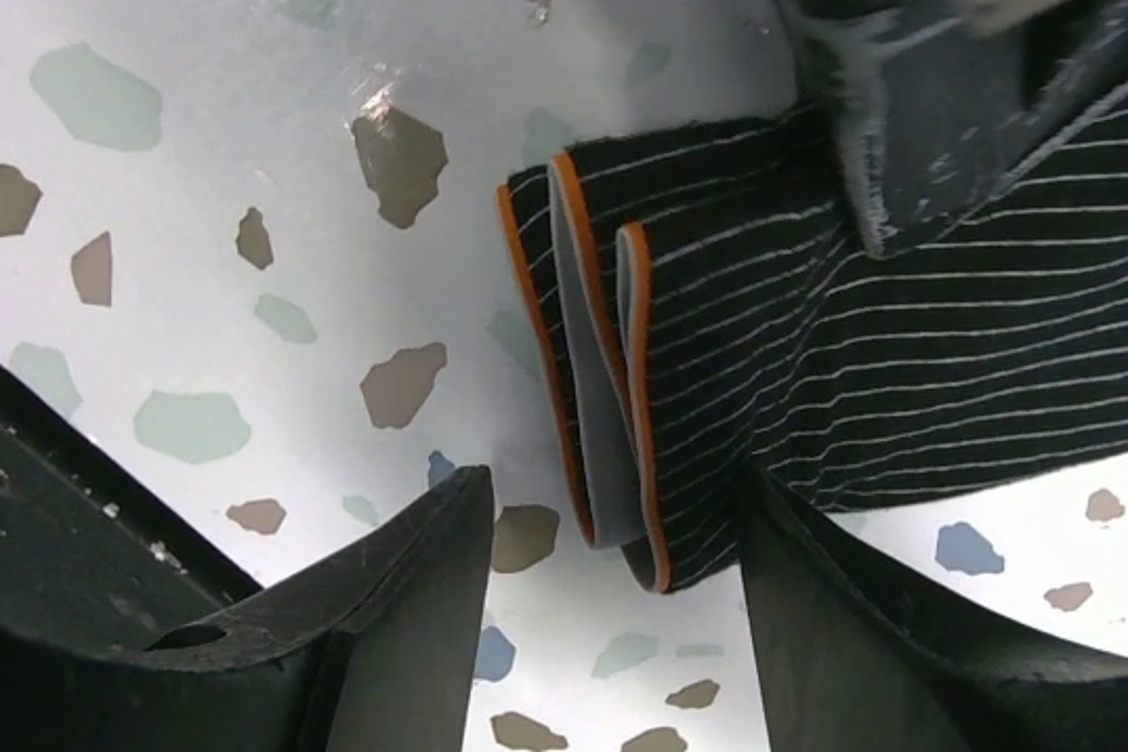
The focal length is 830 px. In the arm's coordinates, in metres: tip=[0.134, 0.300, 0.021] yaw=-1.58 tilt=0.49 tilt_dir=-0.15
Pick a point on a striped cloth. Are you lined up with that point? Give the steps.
Striped cloth: pixel (723, 335)
Spot straight below the gripper: (609, 484)
Error right in the picture ≈ 0.016 m
Error up in the picture ≈ 0.035 m
Picture right, in the arm's axes = (cos(yaw), sin(yaw)) = (cos(-1.58), sin(-1.58)) = (-0.009, -1.000)
Picture up, in the arm's axes = (-sin(yaw), cos(yaw)) = (1.000, -0.009)
Move = error right · picture right + error up · picture up = 0.016 · (-0.009, -1.000) + 0.035 · (1.000, -0.009) = (0.035, -0.016) m
Target = tip + move = (0.134, 0.300) + (0.035, -0.016) = (0.169, 0.284) m
Distance to move = √(0.035² + (-0.016)²) = 0.038 m
Lined up (within 0.02 m)? 0.038 ≥ 0.02, so no
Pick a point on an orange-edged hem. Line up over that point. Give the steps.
Orange-edged hem: pixel (505, 194)
Spot straight below the gripper: (609, 484)
Error right in the picture ≈ -0.016 m
Error up in the picture ≈ 0.052 m
Picture right, in the arm's axes = (cos(yaw), sin(yaw)) = (cos(-1.58), sin(-1.58)) = (-0.009, -1.000)
Picture up, in the arm's axes = (-sin(yaw), cos(yaw)) = (1.000, -0.009)
Move = error right · picture right + error up · picture up = -0.016 · (-0.009, -1.000) + 0.052 · (1.000, -0.009) = (0.052, 0.016) m
Target = tip + move = (0.134, 0.300) + (0.052, 0.016) = (0.186, 0.316) m
Distance to move = √(0.052² + 0.016²) = 0.054 m
Lined up before moving (within 0.02 m)? 0.054 ≥ 0.02, so no
